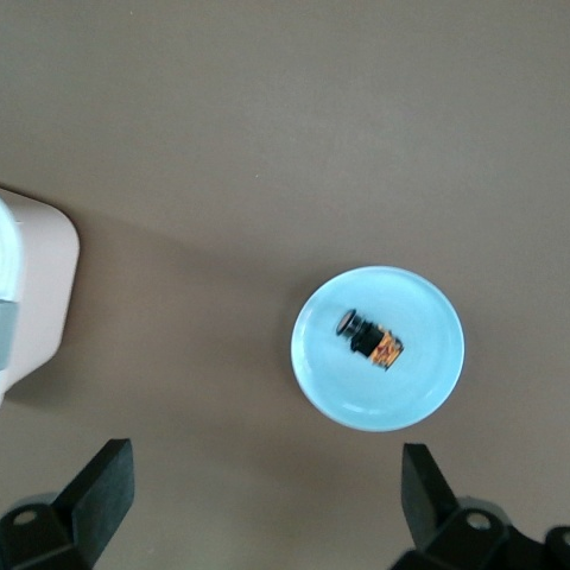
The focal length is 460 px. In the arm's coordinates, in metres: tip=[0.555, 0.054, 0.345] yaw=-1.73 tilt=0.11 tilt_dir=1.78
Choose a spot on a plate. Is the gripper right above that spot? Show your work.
Plate: at (366, 397)
Where the gripper would land: (322, 293)
Offset right in the image ≈ 0.049 m
Offset up in the image ≈ -0.119 m
Image right, in the arm's axes = (cos(yaw), sin(yaw)) = (cos(-1.73), sin(-1.73)) = (-0.159, -0.987)
Image up, in the arm's axes = (-sin(yaw), cos(yaw)) = (0.987, -0.159)
Move = offset right · image right + offset up · image up = 0.049 · (-0.159, -0.987) + (-0.119) · (0.987, -0.159) = (-0.125, -0.029) m
New position = tip + move = (0.555, 0.054) + (-0.125, -0.029) = (0.430, 0.025) m
Distance to move = √((-0.125)² + (-0.029)²) = 0.128 m
Lined up (within 0.02 m)? 0.128 ≥ 0.02, so no
